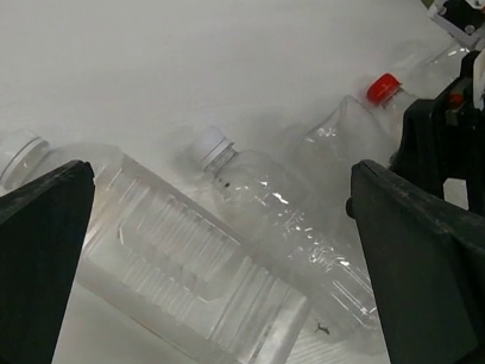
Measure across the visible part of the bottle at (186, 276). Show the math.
Real span ~ 22.4 cm
Edge pixels: (0, 147), (290, 348)
Apparent span = sqrt((290 - 0)**2 + (348 - 147)**2) = 353 px
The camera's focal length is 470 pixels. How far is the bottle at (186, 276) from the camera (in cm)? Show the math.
Distance from the camera = focal length * real span / apparent span = 470 * 22.4 / 353 = 29.8 cm
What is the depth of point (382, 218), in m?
0.118
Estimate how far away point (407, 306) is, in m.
0.102
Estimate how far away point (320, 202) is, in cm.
41.1
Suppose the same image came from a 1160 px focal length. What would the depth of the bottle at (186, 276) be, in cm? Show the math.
Distance from the camera = focal length * real span / apparent span = 1160 * 22.4 / 353 = 73.6 cm
